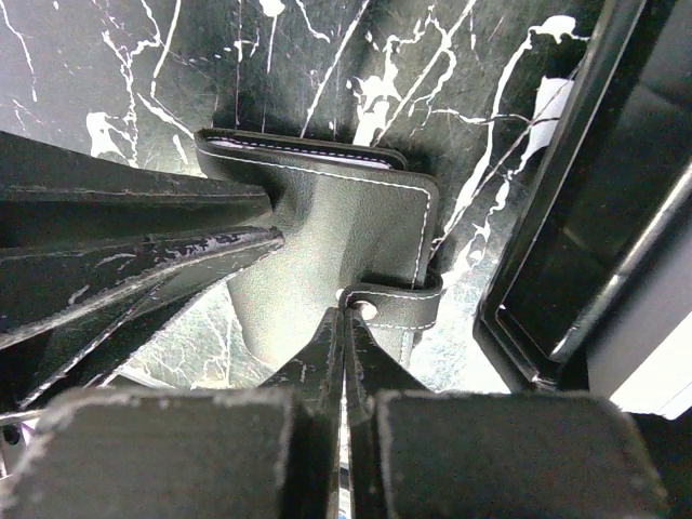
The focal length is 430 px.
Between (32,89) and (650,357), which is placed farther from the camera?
(32,89)

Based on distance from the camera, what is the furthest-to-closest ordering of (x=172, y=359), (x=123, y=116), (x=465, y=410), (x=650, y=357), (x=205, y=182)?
(x=172, y=359), (x=123, y=116), (x=205, y=182), (x=650, y=357), (x=465, y=410)

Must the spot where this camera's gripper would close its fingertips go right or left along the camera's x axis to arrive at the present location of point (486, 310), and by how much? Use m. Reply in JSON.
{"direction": "right", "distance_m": 0.039}

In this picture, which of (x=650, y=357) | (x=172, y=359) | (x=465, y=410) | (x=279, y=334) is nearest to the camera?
(x=465, y=410)

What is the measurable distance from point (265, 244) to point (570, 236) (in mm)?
80

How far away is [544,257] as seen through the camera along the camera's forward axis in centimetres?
9.6

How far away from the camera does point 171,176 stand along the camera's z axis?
0.111 metres

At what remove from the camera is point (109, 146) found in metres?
0.164

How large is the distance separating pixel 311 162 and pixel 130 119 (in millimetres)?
77

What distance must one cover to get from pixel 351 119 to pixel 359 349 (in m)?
0.068

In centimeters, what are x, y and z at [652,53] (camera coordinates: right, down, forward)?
(4.9, -3.4, 6.8)

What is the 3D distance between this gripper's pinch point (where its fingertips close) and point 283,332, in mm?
39

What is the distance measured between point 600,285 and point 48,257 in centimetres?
11.0

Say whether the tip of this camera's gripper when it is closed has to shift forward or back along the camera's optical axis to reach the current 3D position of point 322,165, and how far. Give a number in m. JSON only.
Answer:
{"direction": "back", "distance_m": 0.025}

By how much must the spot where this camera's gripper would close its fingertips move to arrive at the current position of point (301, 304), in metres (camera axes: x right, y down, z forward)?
(-0.017, -0.004, 0.014)

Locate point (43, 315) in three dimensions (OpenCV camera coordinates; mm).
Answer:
(-57, 9, 77)

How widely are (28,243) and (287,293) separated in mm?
83

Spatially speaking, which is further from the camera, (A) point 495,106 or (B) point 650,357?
(A) point 495,106

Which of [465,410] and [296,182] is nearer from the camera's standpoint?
[465,410]

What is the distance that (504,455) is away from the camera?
0.031 meters

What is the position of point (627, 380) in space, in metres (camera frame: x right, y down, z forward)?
(0.054, 0.023, 0.081)

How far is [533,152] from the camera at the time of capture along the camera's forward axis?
0.378ft

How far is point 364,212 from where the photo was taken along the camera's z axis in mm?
129

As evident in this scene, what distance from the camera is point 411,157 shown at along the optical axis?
12.7 cm

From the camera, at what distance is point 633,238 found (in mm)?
78

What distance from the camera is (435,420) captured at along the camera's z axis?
0.033 m

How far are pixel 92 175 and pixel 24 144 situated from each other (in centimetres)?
1.3
